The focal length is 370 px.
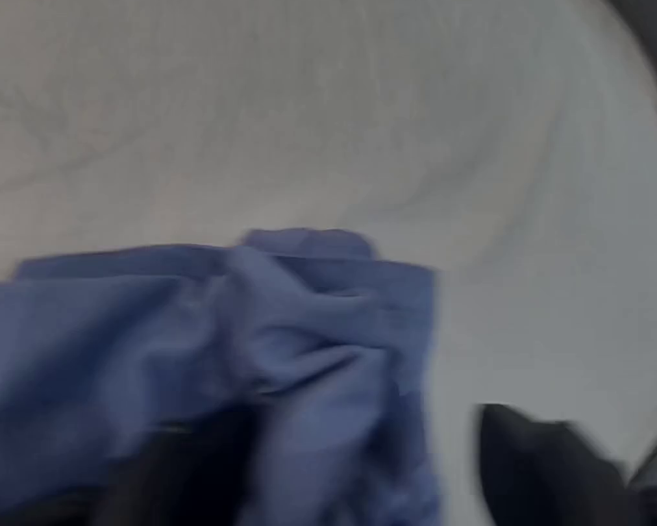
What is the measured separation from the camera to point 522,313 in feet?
0.636

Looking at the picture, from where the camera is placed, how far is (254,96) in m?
0.163

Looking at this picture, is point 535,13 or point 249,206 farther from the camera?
point 535,13

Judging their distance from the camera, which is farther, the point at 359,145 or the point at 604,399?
the point at 604,399

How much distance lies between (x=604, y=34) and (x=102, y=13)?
0.908 meters

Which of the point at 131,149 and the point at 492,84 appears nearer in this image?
the point at 131,149

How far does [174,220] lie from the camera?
135 millimetres

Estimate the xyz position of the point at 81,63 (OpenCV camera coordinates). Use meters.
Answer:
(-0.120, -0.091, 0.134)

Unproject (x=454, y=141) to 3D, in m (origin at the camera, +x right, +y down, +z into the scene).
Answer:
(0.076, -0.075, 0.209)

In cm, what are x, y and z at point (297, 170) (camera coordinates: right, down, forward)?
(-1.4, -4.1, 16.1)

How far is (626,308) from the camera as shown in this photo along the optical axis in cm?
25.1

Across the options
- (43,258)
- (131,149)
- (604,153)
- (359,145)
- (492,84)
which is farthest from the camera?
(604,153)

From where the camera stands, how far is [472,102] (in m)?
0.230

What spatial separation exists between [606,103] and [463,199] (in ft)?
1.273

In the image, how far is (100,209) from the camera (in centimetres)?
12.4

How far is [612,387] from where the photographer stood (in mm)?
217

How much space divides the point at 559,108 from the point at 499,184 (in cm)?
17.1

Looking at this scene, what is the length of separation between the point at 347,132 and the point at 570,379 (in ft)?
0.678

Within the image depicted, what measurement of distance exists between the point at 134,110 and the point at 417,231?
144mm

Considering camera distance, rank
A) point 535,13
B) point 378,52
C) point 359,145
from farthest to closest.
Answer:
point 535,13 → point 378,52 → point 359,145

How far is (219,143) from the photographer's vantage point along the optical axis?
0.493ft

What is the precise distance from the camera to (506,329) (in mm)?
185

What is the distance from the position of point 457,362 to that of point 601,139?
34.0 centimetres
